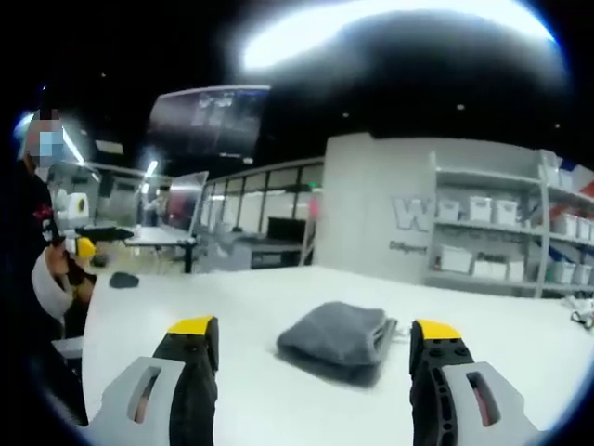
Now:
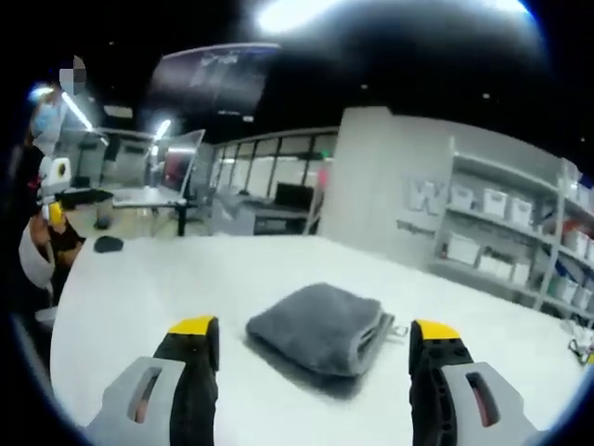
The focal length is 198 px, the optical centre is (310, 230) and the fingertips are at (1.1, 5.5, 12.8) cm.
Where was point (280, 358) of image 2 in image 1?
[309, 362]
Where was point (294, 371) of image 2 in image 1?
[322, 372]
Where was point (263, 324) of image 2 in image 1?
[293, 335]
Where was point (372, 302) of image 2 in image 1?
[377, 311]
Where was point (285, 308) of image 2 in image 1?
[309, 320]
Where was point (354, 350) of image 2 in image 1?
[370, 343]
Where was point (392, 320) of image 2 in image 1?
[395, 323]
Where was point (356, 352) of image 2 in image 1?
[372, 345]
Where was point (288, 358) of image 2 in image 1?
[317, 359]
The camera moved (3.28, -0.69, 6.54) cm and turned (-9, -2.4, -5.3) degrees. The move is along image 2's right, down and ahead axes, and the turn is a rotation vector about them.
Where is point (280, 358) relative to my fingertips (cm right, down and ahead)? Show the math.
Match in image 1: (309, 362)
Lens distortion: too large to triangulate
Depth ≈ 22.0 cm
Right of the camera ≈ -3.9 cm
Down from the camera ≈ 16.8 cm
Offset = (right, down, depth) - fingertips = (-3.9, 16.8, 22.0) - (1.1, 5.5, 12.8) = (-5.0, 11.3, 9.2) cm
Would the fingertips close on that exact spot? no
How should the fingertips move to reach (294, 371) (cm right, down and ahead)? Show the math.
Match in image 1: (322, 372)
Lens distortion: large, but it has little effect on this depth
Corrected for the turn = (322, 372) rotated by (9, 2.4, 5.3) degrees = (318, 330)
Disparity in y = 330 - 371 = -41 px
Pixels from centre = 330 - 230 = 100 px
Depth = (focal length × move down - pixels from centre × move ahead) / disparity = (198 × (-0.69) - 100 × 6.54) / (-41) = (-136.62 - 654) / (-41) = -790.62 / (-41) = 19.3 cm
Right of the camera ≈ -1.9 cm
Down from the camera ≈ 16.8 cm
Offset = (right, down, depth) - fingertips = (-1.9, 16.8, 19.3) - (1.1, 5.5, 12.8) = (-3.0, 11.3, 6.5) cm
Would the fingertips close on that exact spot? no
